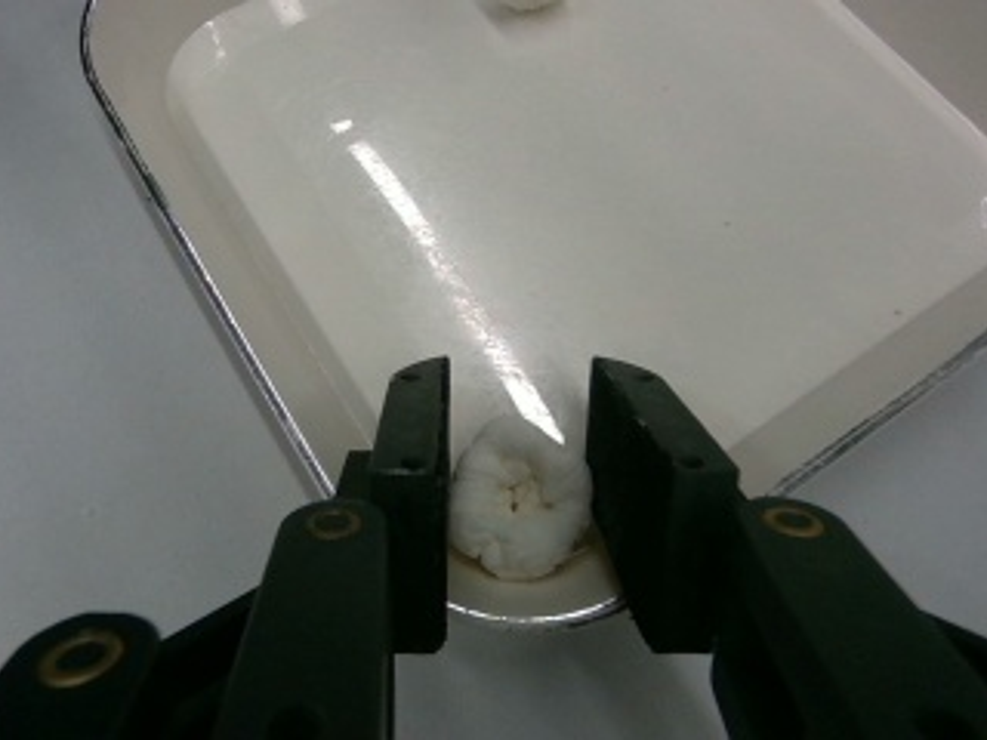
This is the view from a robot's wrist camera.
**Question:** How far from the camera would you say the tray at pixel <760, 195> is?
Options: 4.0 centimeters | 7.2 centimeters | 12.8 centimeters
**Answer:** 12.8 centimeters

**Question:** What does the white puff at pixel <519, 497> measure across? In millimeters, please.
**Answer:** 18 millimeters

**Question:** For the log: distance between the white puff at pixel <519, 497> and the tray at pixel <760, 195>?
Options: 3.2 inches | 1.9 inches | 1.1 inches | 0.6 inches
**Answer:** 3.2 inches

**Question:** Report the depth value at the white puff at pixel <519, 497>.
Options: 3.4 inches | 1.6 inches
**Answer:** 3.4 inches

